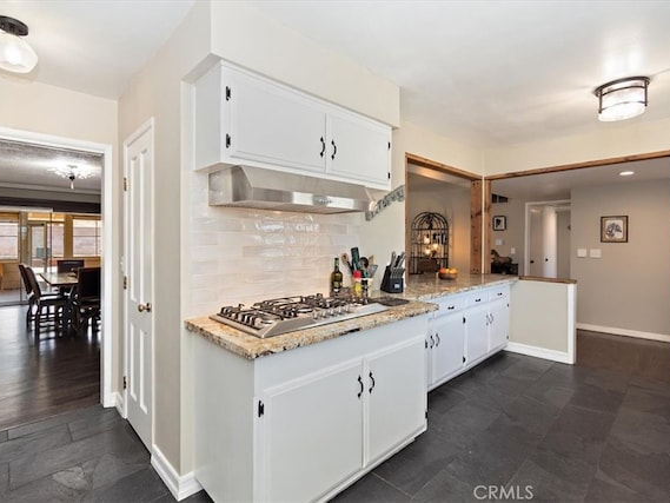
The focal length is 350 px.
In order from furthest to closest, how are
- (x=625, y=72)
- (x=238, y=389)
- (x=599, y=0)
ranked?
(x=625, y=72)
(x=599, y=0)
(x=238, y=389)

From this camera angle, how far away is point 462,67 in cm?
244

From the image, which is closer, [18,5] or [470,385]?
[18,5]

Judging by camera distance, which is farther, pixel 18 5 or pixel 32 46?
pixel 32 46

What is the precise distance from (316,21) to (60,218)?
938 centimetres

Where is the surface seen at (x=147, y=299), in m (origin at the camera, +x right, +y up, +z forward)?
(-1.19, -0.31, 2.18)

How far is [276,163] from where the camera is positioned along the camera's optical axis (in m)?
1.89

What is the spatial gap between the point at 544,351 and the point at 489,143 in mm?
2480

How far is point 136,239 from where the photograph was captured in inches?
92.9

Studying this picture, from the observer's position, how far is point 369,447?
1.93 meters

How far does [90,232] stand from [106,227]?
7.78 m

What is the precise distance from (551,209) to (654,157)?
443 cm

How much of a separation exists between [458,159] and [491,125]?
2.03 ft

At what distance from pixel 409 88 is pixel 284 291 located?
71.9 inches

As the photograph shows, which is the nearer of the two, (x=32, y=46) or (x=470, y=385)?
(x=32, y=46)

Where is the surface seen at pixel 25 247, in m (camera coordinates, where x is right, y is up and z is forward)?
(-7.44, 0.08, 8.11)

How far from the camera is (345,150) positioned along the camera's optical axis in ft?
7.53

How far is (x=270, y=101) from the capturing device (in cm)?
186

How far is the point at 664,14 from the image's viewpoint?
1913mm

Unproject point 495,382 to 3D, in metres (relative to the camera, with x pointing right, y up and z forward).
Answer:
(1.51, -1.24, 3.40)

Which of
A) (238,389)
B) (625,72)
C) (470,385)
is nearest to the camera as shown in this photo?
(238,389)

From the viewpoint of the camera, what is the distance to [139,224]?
7.56ft

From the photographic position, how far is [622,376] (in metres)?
3.62
